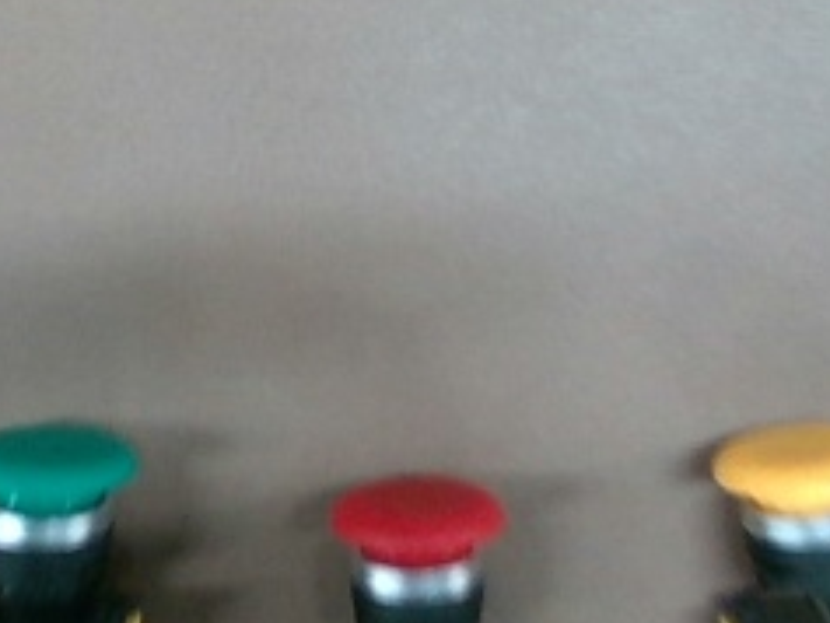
- true length of the red-capped button at [411, 523]: 37 millimetres
- dist the red-capped button at [411, 523] to the green-capped button at [29, 470]: 82 millimetres
- the red-capped button at [411, 523] z-depth: 291 millimetres
